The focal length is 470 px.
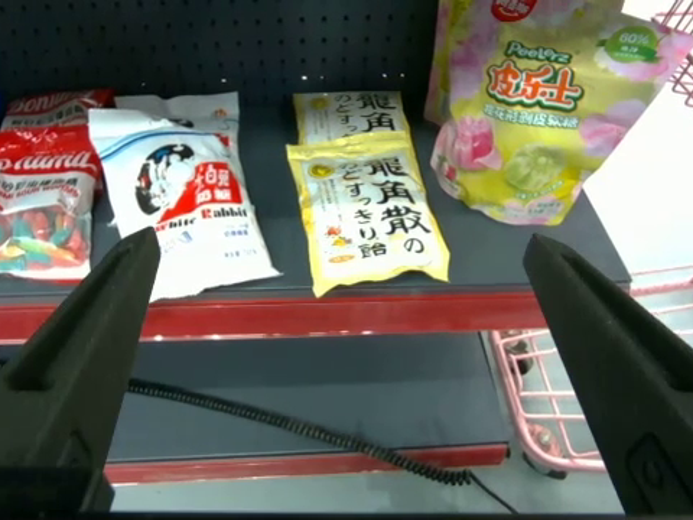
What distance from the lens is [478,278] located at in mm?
428

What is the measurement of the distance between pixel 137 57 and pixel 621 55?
452 millimetres

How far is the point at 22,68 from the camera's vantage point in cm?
49.8

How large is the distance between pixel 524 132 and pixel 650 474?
0.364 metres

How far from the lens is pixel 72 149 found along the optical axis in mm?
442

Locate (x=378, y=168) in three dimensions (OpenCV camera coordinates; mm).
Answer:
(30, -88, 466)

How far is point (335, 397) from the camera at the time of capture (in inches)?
27.97

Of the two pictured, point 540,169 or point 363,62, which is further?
point 363,62

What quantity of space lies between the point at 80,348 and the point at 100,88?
0.542m

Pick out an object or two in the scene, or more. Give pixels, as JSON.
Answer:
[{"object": "coiled cable", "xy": [327, 434]}]

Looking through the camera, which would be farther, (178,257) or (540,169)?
(540,169)

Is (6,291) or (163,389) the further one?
(163,389)

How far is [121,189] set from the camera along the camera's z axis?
400mm

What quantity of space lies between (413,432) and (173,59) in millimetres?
574

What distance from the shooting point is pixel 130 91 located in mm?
532

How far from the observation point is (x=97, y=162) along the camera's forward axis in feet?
1.445

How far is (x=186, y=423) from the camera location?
0.675m

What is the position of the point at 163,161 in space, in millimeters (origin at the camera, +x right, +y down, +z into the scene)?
(-158, -85, 400)
